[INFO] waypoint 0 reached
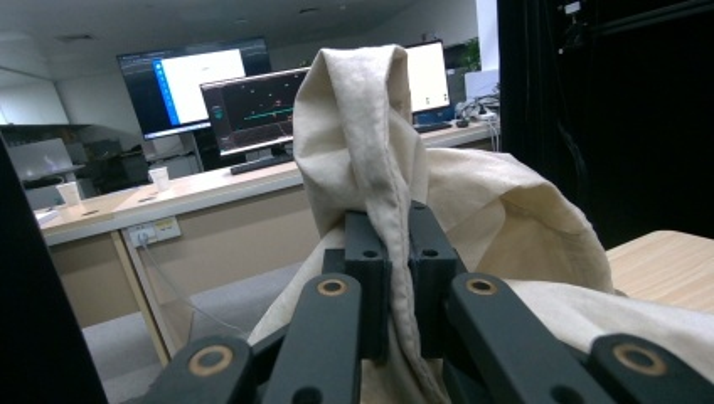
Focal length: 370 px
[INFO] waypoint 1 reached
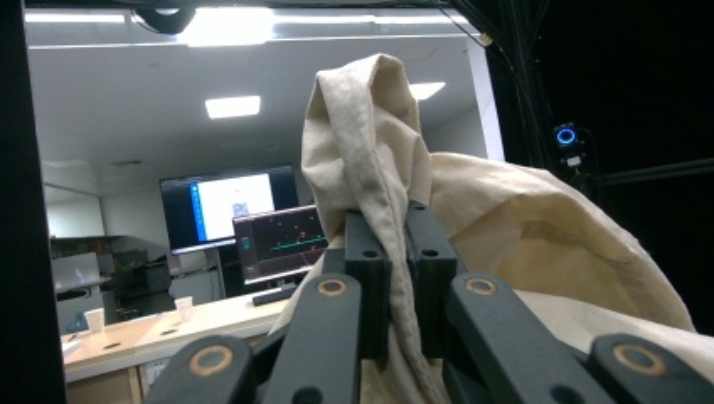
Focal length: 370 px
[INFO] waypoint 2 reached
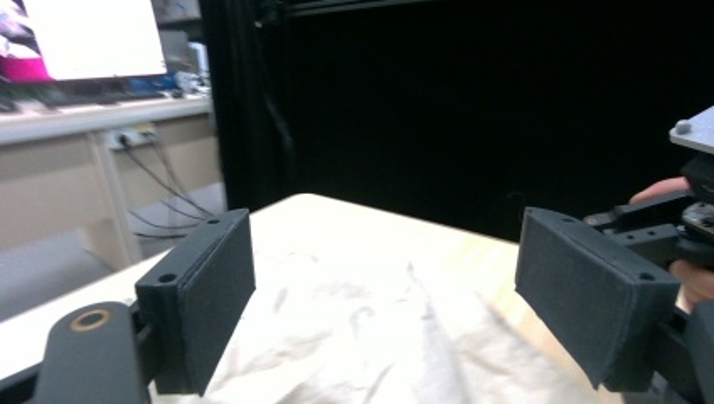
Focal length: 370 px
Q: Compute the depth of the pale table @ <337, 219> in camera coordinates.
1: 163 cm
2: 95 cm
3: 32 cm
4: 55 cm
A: 4
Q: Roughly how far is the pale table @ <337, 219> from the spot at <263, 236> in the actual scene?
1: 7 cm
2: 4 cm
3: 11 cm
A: 3
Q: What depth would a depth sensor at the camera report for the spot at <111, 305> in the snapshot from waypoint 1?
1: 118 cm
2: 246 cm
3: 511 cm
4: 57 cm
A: 3
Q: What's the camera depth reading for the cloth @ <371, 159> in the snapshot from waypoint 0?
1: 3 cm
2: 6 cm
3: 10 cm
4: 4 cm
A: 3
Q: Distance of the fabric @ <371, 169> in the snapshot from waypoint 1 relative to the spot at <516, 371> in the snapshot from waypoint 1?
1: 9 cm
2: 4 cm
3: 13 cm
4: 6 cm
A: 4
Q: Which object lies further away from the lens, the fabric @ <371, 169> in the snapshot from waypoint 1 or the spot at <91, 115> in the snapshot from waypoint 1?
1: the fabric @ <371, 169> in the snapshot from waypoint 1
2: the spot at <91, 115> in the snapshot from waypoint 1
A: 2
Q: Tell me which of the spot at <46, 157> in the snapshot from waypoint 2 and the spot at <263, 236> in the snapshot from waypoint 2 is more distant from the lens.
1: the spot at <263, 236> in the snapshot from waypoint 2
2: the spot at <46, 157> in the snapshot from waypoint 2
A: 2
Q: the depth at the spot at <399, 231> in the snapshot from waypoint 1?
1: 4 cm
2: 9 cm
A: 2
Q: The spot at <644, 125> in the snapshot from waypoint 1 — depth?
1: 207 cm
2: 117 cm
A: 2
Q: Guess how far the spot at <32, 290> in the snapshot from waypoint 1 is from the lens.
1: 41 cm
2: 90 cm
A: 2
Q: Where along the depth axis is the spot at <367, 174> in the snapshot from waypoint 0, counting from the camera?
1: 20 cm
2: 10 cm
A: 2
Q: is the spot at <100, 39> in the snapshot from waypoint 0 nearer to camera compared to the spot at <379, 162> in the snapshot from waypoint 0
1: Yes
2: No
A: 2
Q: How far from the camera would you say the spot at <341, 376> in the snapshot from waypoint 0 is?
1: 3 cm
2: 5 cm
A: 2
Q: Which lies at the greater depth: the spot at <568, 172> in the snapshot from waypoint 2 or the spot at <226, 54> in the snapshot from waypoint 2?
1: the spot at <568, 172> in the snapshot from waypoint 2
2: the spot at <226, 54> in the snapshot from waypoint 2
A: 2
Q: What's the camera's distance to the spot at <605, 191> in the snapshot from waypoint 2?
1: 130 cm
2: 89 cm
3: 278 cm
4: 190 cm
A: 2
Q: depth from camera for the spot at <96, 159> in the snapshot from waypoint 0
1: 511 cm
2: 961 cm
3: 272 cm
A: 1
